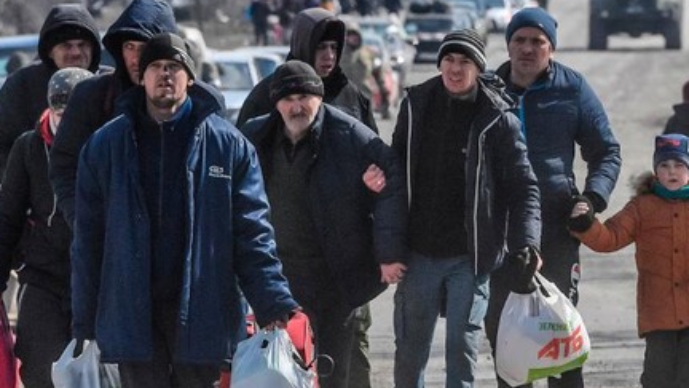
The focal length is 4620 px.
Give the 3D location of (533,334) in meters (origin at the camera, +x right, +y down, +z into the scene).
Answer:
(0.74, 0.55, 18.11)

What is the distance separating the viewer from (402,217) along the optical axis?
58.9 ft

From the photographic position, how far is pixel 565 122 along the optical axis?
19.2 meters

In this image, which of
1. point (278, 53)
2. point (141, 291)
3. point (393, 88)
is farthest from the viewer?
point (393, 88)

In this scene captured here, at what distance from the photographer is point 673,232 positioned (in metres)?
18.8

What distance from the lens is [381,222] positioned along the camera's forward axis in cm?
1789

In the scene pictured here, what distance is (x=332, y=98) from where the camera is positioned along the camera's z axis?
19.6 m

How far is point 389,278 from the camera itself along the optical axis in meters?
17.9

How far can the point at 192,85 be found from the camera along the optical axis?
1498 cm

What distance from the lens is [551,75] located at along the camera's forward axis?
19.2 m

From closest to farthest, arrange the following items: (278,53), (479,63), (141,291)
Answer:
(141,291), (479,63), (278,53)

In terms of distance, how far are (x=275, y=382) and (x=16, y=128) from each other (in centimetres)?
379

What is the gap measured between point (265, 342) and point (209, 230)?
59 centimetres

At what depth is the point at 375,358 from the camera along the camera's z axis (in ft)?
91.0

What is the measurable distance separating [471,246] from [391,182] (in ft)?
1.33

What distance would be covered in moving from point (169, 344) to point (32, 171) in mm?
2952

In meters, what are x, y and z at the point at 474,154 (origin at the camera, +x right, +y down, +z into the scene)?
(0.51, -0.16, 17.96)

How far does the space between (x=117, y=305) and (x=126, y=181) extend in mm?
395

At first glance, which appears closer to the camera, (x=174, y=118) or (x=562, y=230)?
(x=174, y=118)

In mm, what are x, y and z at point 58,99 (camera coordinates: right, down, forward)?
(-1083, -356, 17510)

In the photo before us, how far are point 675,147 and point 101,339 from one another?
468cm

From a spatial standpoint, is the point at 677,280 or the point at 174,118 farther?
the point at 677,280
